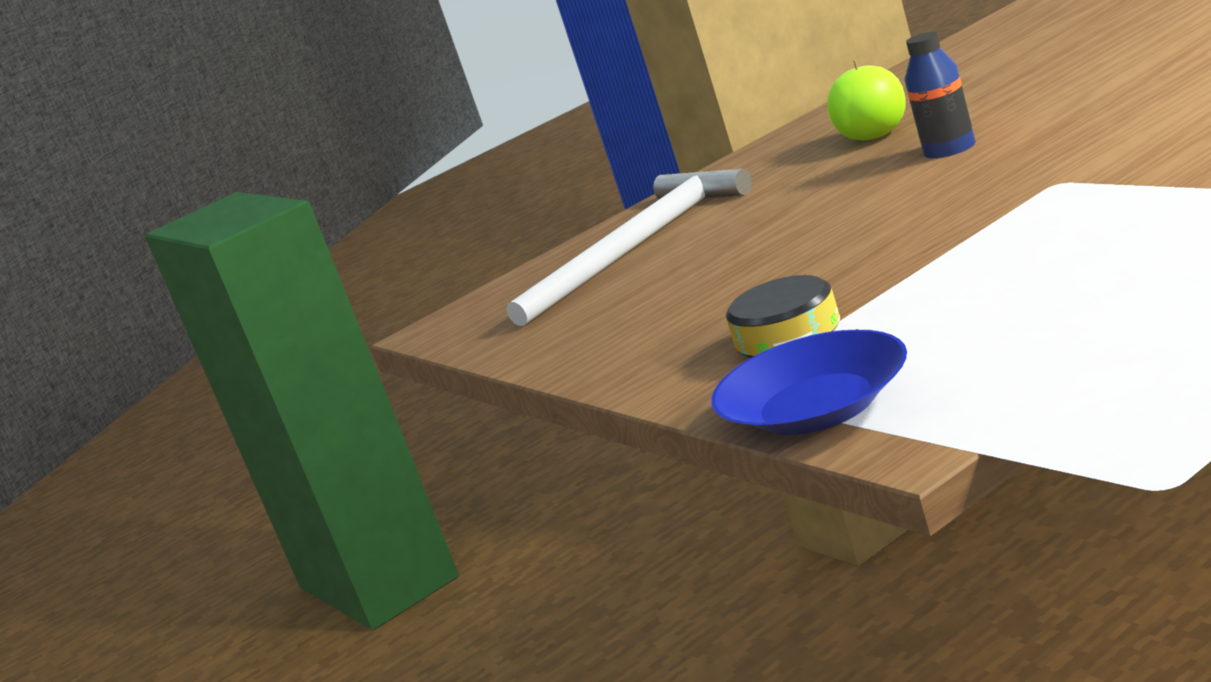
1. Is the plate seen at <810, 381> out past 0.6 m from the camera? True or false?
True
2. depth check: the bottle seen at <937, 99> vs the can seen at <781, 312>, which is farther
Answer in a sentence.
The bottle lies farther out.
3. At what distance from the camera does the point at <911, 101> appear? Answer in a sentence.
It's roughly 1.59 m from the lens.
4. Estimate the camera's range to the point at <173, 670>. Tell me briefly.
Somewhere near 3.07 m.
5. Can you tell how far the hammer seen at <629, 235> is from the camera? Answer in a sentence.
It's 1.62 m away.
